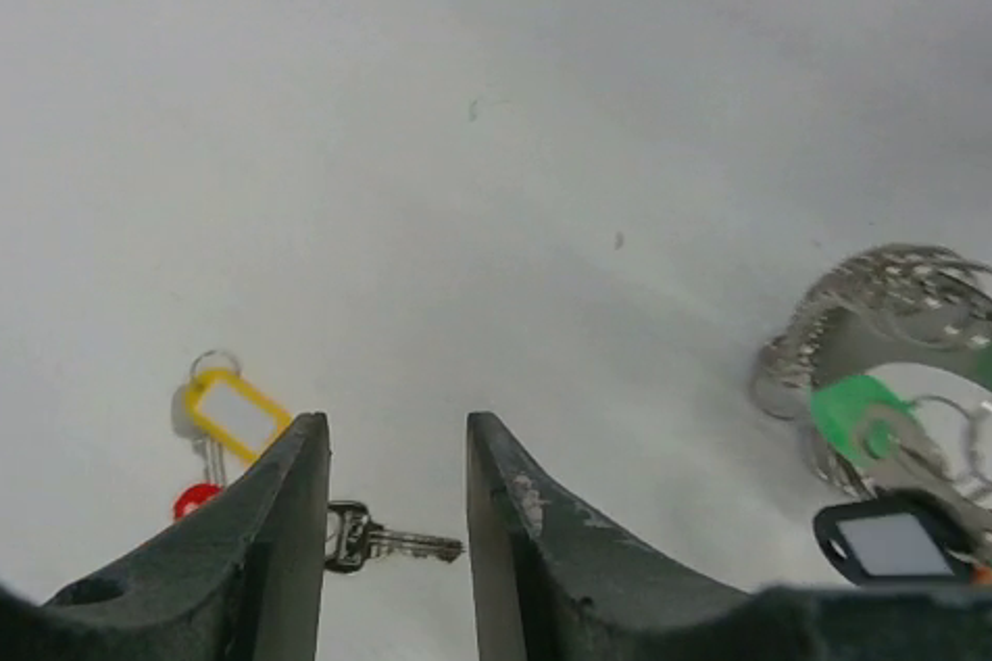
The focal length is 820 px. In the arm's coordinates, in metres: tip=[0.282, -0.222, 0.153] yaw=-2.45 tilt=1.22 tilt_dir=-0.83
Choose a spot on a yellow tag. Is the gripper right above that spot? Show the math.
Yellow tag: pixel (224, 403)
Where the gripper would land: (459, 510)
Error right in the picture ≈ -0.083 m
Error up in the picture ≈ 0.039 m
Picture right, in the arm's axes = (cos(yaw), sin(yaw)) = (cos(-2.45), sin(-2.45)) = (-0.770, -0.638)
Picture up, in the arm's axes = (-sin(yaw), cos(yaw)) = (0.638, -0.770)
Move = error right × picture right + error up × picture up = -0.083 × (-0.770, -0.638) + 0.039 × (0.638, -0.770) = (0.089, 0.023) m
Goal = tip + move = (0.282, -0.222) + (0.089, 0.023) = (0.371, -0.199) m
Distance to move = √(0.089² + 0.023²) = 0.092 m
Lined up (within 0.02 m)? 0.092 ≥ 0.02, so no
